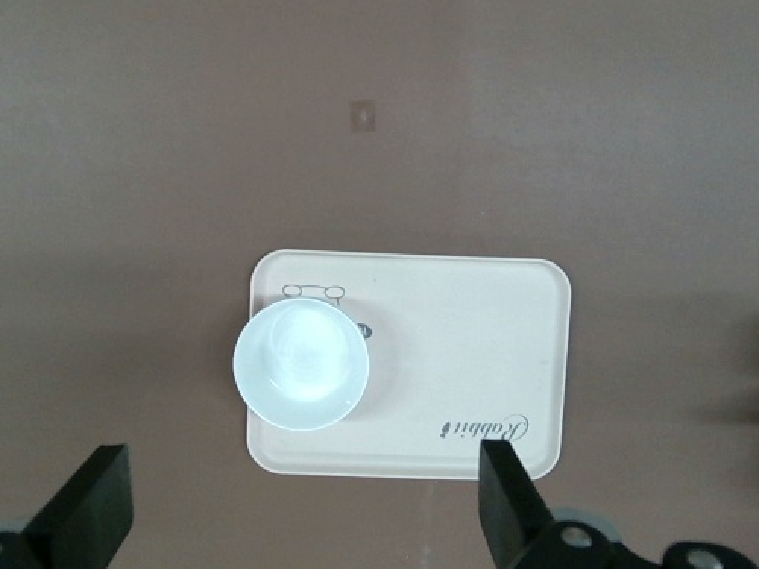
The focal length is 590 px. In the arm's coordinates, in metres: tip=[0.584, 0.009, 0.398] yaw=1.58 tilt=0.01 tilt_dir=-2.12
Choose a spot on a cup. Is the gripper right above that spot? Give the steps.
Cup: pixel (301, 361)
Spot straight below the gripper: (338, 261)
Gap right in the picture ≈ -0.036 m
Gap up in the picture ≈ -0.093 m
Picture right, in the arm's axes = (cos(yaw), sin(yaw)) = (cos(1.58), sin(1.58)) = (-0.009, 1.000)
Picture up, in the arm's axes = (-sin(yaw), cos(yaw)) = (-1.000, -0.009)
Move = gap right * picture right + gap up * picture up = -0.036 * (-0.009, 1.000) + (-0.093) * (-1.000, -0.009) = (0.093, -0.035) m
New position = tip + move = (0.584, 0.009) + (0.093, -0.035) = (0.677, -0.026) m
Length of the move = sqrt(0.093^2 + (-0.035)^2) = 0.099 m
Lined up (within 0.02 m)? 0.099 >= 0.02, so no
